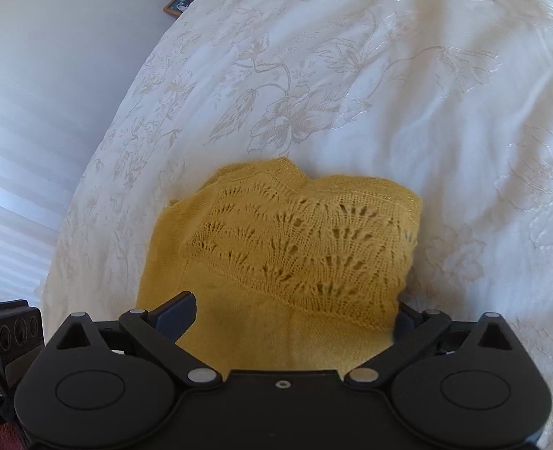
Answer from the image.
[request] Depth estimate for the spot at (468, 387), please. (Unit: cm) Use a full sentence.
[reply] The spot at (468, 387) lies at roughly 4.2 centimetres from the camera.
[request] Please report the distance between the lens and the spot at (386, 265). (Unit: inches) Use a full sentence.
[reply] The spot at (386, 265) lies at roughly 4.0 inches from the camera.
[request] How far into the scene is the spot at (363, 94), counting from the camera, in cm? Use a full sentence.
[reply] Measured from the camera, the spot at (363, 94) is 16.0 centimetres away.
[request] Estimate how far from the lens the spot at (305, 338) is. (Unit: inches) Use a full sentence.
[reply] Relative to the camera, the spot at (305, 338) sits at a depth of 4.4 inches.
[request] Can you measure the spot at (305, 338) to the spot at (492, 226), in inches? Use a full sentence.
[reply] The actual distance between the spot at (305, 338) and the spot at (492, 226) is close to 3.9 inches.
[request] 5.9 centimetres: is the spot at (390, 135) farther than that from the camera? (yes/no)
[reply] Yes.
